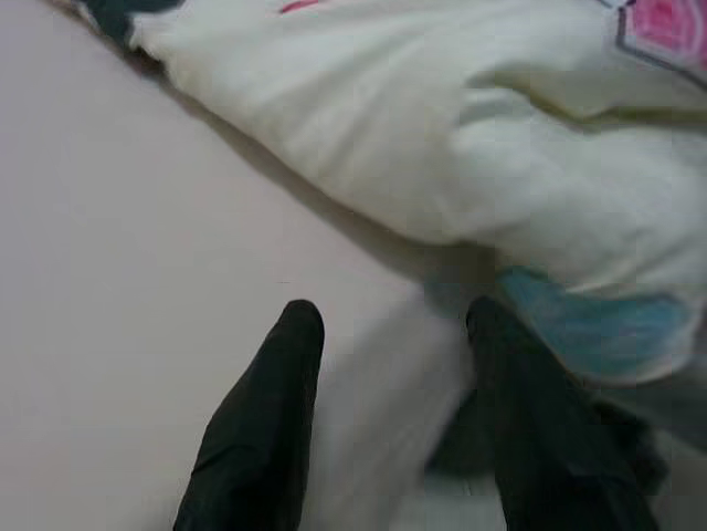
By how much does the camera's distance to point (340, 43) exceed its distance to point (488, 63)? Use centimetres.

5.0 centimetres

What's the camera's distance to point (570, 214)? Use centimetres.

15.7 centimetres

Find the depth of point (654, 366). Use centimetres.

18.1 centimetres

depth of point (518, 225)
Use centimetres.

16.1 centimetres

Quick one: depth of point (567, 121)? Use centimetres.

17.3 centimetres

Let me check the distance from point (654, 366) to point (340, 43). Use centimetres.

19.1 centimetres

